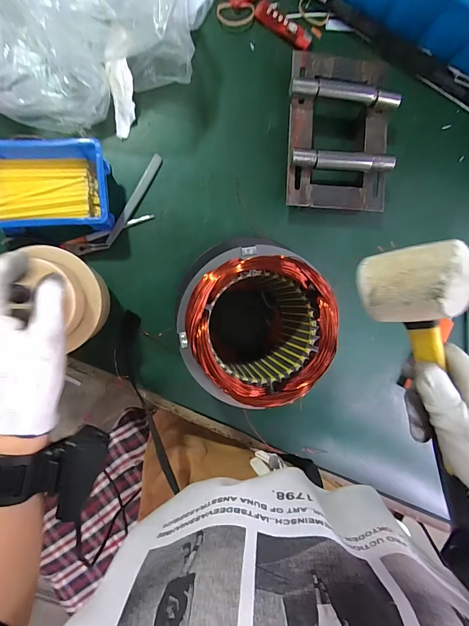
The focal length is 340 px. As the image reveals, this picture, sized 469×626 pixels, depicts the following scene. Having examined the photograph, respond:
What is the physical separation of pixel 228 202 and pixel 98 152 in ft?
0.56

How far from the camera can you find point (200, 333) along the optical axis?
294 mm

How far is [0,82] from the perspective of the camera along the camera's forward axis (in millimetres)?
406

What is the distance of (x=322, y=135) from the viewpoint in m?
0.50

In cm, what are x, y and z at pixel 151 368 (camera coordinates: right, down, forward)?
(-11.5, 7.7, 47.1)

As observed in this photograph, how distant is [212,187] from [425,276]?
1.097ft

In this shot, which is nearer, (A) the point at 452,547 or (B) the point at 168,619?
(B) the point at 168,619

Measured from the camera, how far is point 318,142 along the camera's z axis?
50.0cm

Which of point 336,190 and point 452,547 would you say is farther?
point 336,190

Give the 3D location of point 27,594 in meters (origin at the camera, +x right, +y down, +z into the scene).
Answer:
(-0.161, 0.219, 0.266)

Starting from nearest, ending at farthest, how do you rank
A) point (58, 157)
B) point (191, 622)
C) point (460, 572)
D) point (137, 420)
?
1. point (191, 622)
2. point (460, 572)
3. point (58, 157)
4. point (137, 420)

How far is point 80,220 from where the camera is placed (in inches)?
15.83

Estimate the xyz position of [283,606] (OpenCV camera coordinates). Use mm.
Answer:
(25, 148, 173)

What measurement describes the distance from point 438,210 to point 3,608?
2.123ft

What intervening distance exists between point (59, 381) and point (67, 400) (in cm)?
106.0

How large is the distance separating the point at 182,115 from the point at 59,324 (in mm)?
344

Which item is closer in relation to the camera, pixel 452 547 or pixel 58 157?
pixel 452 547

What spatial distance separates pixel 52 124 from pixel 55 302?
0.31m

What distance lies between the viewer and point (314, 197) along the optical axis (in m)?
0.45

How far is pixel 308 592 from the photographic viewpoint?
18.0 centimetres

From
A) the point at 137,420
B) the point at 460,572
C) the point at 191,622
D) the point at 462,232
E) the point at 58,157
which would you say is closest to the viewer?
the point at 191,622

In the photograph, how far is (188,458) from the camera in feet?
1.53

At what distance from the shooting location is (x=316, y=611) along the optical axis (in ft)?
0.56
